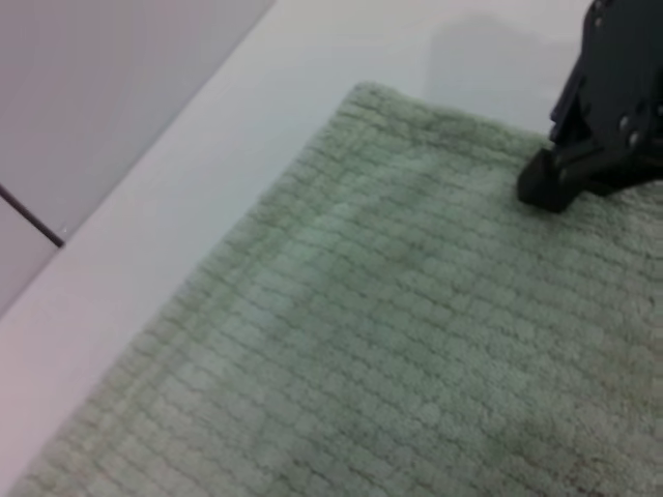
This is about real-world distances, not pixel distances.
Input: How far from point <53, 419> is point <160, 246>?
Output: 9.5 cm.
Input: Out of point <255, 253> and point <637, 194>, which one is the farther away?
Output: Point <255, 253>.
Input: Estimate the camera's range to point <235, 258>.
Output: 29.9 cm.
